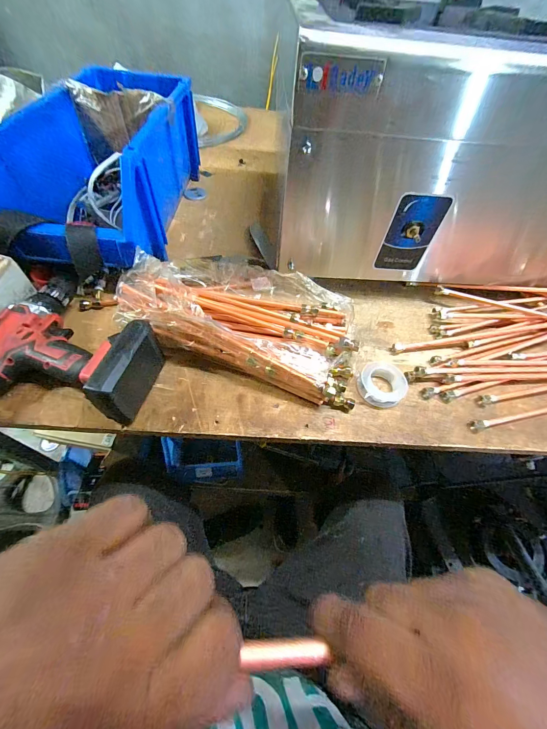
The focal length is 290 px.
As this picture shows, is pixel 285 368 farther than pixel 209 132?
No

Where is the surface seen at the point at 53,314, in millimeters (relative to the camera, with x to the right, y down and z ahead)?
(-290, -66, 386)

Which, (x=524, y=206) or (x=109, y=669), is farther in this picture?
(x=524, y=206)

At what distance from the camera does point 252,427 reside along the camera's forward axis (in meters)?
0.36

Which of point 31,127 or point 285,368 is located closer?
point 285,368

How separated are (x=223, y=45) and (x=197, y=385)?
1.24m

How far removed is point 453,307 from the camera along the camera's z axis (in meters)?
0.49

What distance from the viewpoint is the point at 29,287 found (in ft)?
1.37

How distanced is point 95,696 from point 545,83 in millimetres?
922

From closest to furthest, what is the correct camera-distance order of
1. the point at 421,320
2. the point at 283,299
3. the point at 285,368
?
the point at 285,368 < the point at 283,299 < the point at 421,320

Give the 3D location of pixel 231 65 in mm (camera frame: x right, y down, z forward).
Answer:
(-146, -1027, 1006)

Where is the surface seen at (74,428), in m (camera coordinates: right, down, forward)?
(-0.234, 0.075, 0.344)

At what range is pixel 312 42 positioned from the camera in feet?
0.86

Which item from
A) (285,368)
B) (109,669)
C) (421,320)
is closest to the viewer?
(109,669)

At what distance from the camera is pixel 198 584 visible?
121 millimetres

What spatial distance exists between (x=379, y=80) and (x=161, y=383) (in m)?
0.40

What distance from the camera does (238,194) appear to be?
2.217 ft

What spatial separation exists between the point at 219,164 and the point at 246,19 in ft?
1.90

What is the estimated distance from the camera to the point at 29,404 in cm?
35.8

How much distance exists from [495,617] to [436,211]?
17.33 inches

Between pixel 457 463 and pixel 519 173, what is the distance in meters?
0.65

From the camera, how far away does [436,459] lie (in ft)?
2.51

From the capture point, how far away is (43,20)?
95.4 cm
